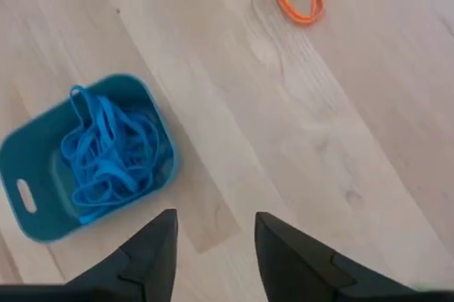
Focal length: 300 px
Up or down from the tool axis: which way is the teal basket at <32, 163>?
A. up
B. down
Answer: B
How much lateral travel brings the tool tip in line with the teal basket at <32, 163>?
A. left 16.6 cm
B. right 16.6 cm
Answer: A
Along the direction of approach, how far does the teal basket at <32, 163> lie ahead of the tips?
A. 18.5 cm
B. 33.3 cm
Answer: A
